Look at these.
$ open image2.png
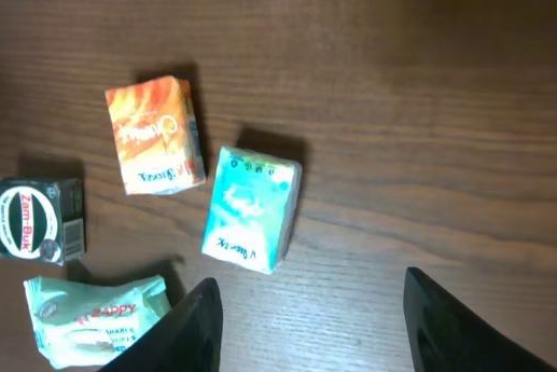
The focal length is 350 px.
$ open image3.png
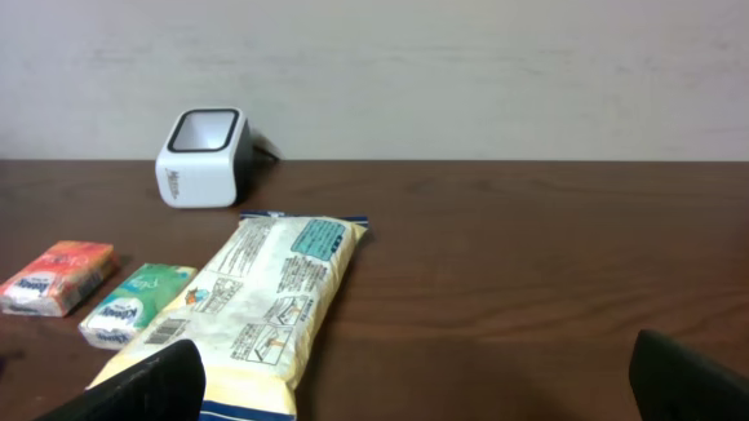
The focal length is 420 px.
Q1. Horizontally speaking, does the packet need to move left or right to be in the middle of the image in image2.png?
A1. Right

